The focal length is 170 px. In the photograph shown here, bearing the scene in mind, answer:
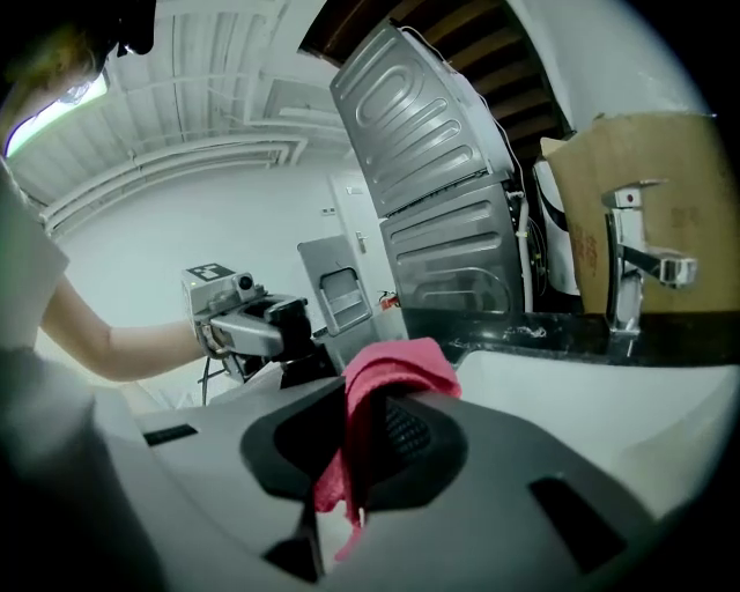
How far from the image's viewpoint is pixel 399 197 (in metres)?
0.61

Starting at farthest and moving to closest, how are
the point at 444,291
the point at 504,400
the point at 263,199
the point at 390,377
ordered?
the point at 263,199 > the point at 444,291 > the point at 504,400 > the point at 390,377

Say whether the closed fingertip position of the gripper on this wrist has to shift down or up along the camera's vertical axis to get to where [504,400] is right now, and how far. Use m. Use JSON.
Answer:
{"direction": "down", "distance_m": 0.061}

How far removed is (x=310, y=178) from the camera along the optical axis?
203.3 cm

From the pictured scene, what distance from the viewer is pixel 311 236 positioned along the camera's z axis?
2056 millimetres

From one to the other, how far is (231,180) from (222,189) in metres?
0.15

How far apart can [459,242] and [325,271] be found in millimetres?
1605

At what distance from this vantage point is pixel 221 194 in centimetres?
144.1

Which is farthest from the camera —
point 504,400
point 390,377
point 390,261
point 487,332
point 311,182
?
point 311,182

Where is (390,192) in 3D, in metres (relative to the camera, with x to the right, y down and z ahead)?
(0.121, -0.412, 0.631)

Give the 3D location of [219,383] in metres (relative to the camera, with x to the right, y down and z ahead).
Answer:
(-1.107, 0.689, 1.075)

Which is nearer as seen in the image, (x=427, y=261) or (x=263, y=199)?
(x=427, y=261)

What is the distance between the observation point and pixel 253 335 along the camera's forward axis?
132mm

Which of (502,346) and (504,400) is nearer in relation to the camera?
(504,400)

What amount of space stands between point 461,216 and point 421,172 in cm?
20.6

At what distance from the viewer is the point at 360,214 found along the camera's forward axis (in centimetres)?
245.8

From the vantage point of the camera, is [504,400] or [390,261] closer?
[504,400]

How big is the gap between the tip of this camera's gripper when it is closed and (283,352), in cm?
6.1

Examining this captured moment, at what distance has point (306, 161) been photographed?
1.99 m

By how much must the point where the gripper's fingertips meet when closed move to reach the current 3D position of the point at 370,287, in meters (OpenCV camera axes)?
(0.163, -0.179, 2.408)

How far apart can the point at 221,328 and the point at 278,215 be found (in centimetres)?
210.0

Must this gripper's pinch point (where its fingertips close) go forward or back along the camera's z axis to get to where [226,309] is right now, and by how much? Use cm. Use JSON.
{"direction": "forward", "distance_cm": 6.5}

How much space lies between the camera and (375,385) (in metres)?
0.09

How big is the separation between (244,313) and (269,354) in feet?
0.21

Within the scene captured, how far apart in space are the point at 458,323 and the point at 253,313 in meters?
0.34

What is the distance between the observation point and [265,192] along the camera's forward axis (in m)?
1.72

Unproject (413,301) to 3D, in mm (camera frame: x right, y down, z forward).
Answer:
(239, 23, 760)
